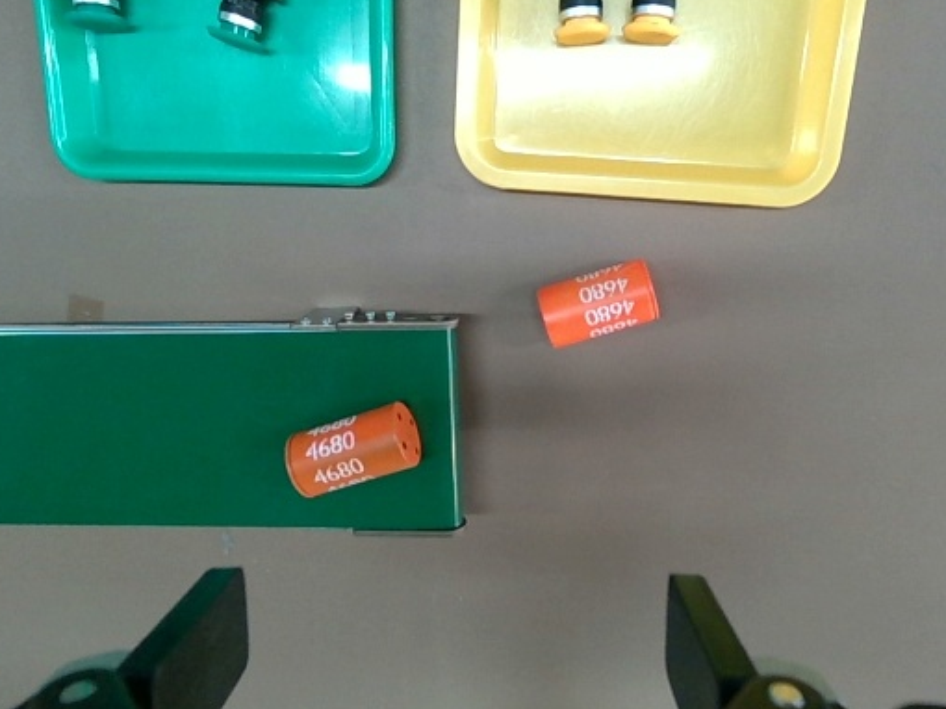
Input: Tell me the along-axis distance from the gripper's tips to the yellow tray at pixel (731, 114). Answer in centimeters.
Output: 37.0 cm along the approach axis.
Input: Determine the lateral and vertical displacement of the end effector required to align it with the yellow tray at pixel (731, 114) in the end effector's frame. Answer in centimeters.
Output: The gripper should go 17.2 cm right and 17.2 cm up.
